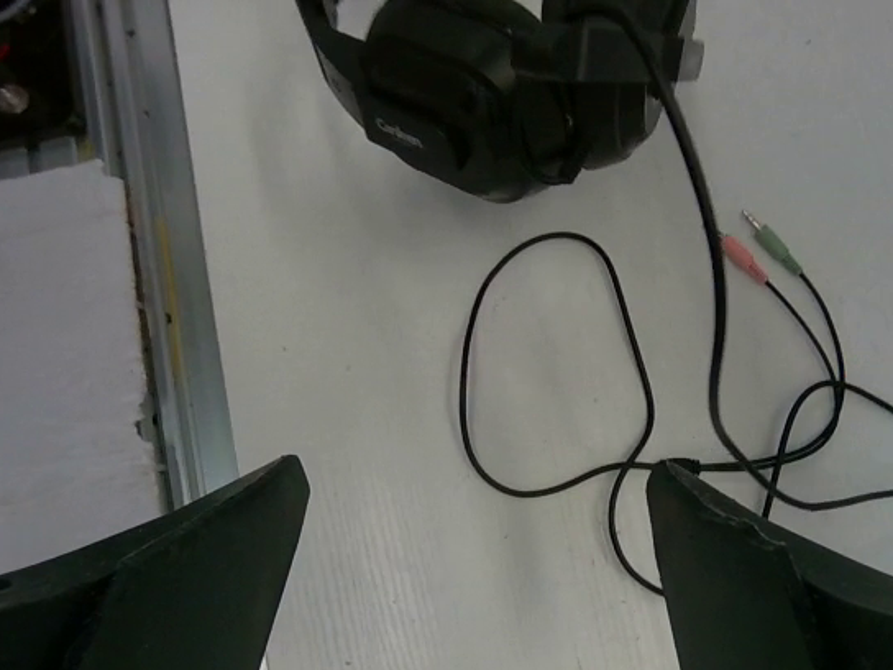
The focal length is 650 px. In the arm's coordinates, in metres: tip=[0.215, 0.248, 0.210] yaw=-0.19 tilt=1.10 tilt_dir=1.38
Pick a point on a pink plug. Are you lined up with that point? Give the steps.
Pink plug: pixel (737, 253)
Going straight down, the gripper lands at: (492, 514)
Offset right in the image: about 0.135 m
Offset up in the image: about 0.142 m
Image right, in the arm's axes = (cos(yaw), sin(yaw)) = (cos(-0.19), sin(-0.19)) = (0.982, -0.189)
Image up, in the arm's axes = (-sin(yaw), cos(yaw)) = (0.189, 0.982)
Move = offset right * image right + offset up * image up = 0.135 * (0.982, -0.189) + 0.142 * (0.189, 0.982) = (0.159, 0.114) m
Target = tip + move = (0.215, 0.248) + (0.159, 0.114) = (0.374, 0.362) m
Distance to move = sqrt(0.159^2 + 0.114^2) = 0.196 m
Lined up (within 0.02 m)? 0.196 >= 0.02, so no
